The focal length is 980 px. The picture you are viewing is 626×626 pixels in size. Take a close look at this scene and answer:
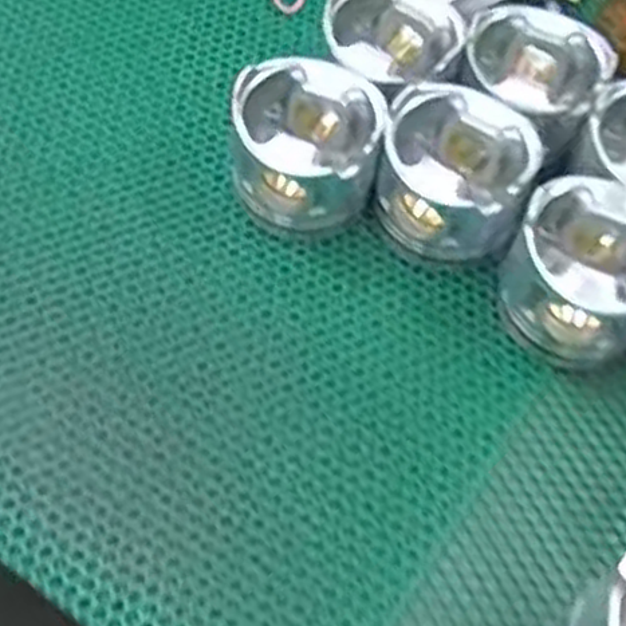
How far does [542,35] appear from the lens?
2.561 feet

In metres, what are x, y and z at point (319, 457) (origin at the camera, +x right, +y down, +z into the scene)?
(0.005, 0.099, 0.672)

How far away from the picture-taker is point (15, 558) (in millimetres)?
623

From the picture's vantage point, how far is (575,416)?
2.314 feet

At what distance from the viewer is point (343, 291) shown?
2.432ft

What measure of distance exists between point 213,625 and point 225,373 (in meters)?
0.18

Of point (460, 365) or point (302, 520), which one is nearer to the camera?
point (302, 520)

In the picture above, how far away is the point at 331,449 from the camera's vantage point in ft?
2.21

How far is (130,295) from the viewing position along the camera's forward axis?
72.9 centimetres

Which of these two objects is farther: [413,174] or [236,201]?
[236,201]

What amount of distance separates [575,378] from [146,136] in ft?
1.28

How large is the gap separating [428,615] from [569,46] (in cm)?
44.9

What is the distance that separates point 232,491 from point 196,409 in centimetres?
6.5

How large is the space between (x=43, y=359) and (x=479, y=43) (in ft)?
1.37

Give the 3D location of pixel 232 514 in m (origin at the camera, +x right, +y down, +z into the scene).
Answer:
(-0.053, 0.134, 0.651)

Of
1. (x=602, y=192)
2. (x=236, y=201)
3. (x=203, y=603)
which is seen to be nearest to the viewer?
(x=203, y=603)

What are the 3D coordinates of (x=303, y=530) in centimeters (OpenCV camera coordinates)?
(-0.6, 14.3, 64.8)

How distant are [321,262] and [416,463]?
0.17 meters

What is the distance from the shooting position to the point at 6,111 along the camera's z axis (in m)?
0.81

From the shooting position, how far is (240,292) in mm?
736

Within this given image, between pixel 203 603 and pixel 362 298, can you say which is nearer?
pixel 203 603

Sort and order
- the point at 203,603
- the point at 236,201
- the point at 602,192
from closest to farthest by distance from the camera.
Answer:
1. the point at 203,603
2. the point at 602,192
3. the point at 236,201

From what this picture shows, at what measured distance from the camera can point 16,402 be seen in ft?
2.24
